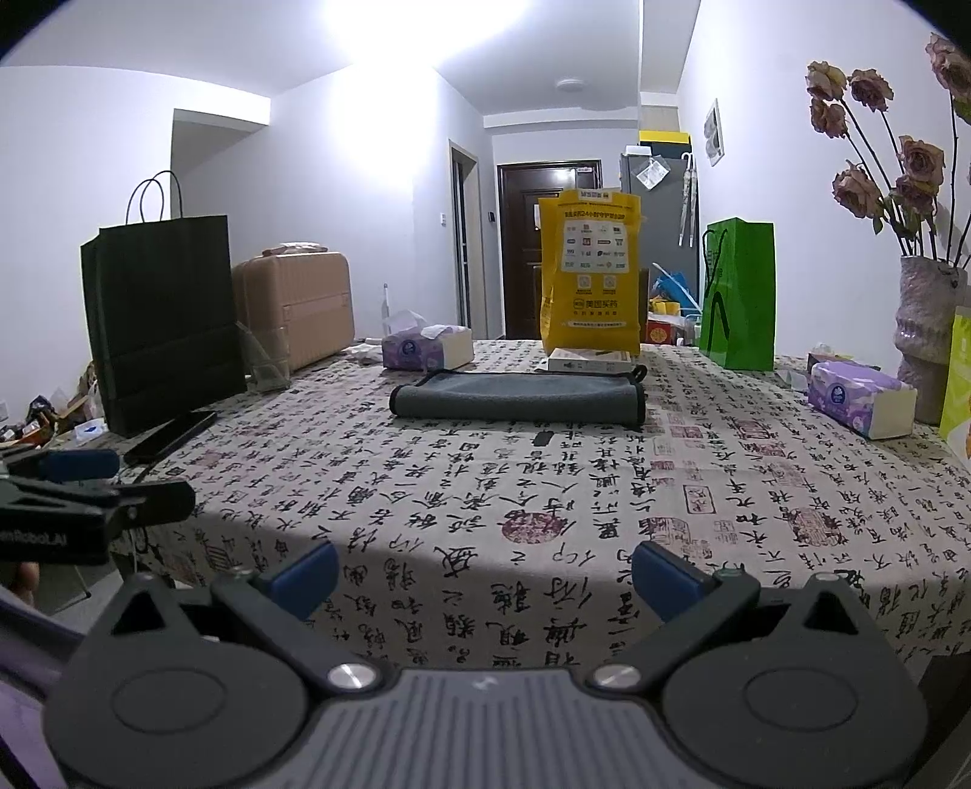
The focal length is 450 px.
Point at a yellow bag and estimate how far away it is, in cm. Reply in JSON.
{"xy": [588, 228], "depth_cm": 69.9}
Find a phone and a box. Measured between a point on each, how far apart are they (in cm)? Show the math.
Phone: pixel (167, 439), depth: about 48.7 cm
Box: pixel (564, 360), depth: about 69.6 cm
Offset in the image plane: about 55.7 cm
Depth offset = 69.6 - 48.7 = 20.9 cm
Straight-line distance = sqrt(offset in the image plane^2 + depth offset^2) = sqrt(55.7^2 + 20.9^2) = 59.5 cm
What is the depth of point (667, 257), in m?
2.919
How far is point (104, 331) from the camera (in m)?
0.465
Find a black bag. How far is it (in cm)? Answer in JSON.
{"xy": [159, 308], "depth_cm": 54.3}
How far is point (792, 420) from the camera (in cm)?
45.9
